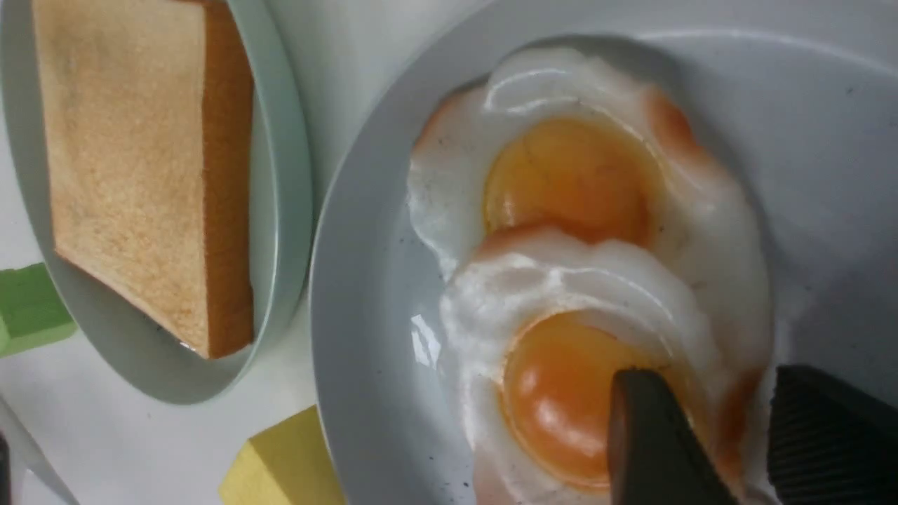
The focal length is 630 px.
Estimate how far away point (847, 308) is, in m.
0.12
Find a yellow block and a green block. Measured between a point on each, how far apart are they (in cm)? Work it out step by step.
Yellow block: at (282, 474), depth ~ 18.6 cm
Green block: at (36, 320), depth ~ 31.3 cm
Offset in the image plane ~ 16.0 cm
Depth offset = 31.3 - 18.6 = 12.7 cm
Straight-line distance = sqrt(offset in the image plane**2 + depth offset**2) = sqrt(16.0**2 + 12.7**2) = 20.4 cm
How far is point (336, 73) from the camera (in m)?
0.18
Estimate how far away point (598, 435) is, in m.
0.13
